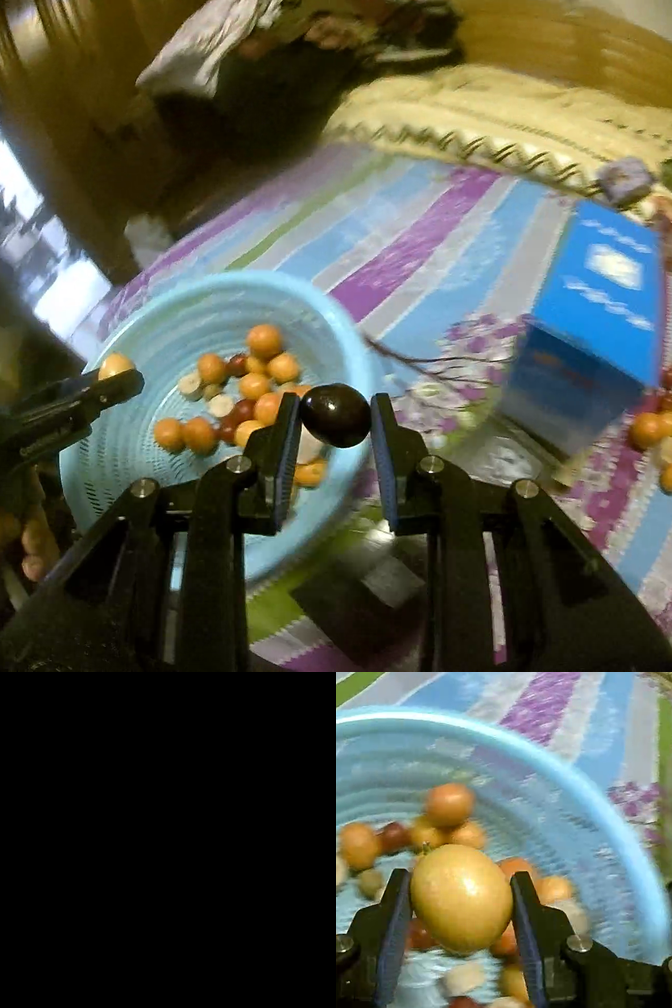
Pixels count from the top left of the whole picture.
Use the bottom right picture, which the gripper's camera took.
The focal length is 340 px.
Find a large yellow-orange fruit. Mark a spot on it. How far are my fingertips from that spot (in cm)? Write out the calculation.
Where the fingertips would meet: at (464, 883), depth ≈ 13.1 cm
Large yellow-orange fruit: at (460, 895), depth ≈ 10.0 cm
Forward = object depth - fingertip depth = 10.0 - 13.1 = -3.1 cm
Right of the fingertips ≈ -0.1 cm
Down from the fingertips ≈ -0.4 cm
Total distance = √(forward² + right² + down²) = √((-3.1)² + (-0.1)² + (-0.4)²) = 3.1 cm
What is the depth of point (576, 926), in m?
0.232
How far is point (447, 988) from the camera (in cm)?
22.4
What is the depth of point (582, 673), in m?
0.584
